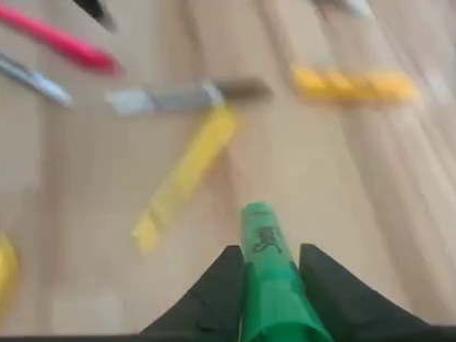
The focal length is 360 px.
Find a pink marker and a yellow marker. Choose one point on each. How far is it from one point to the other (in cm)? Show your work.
Pink marker: at (83, 53), depth ≈ 29.9 cm
Yellow marker: at (181, 183), depth ≈ 27.5 cm
Gap across the image ≈ 14.0 cm
Depth gap = 29.9 - 27.5 = 2.4 cm
Total distance = sqrt(gap across the image^2 + depth gap^2) = sqrt(14.0^2 + 2.4^2) = 14.2 cm
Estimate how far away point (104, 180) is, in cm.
26.6
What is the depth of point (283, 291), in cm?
7.9
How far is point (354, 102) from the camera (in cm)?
34.1
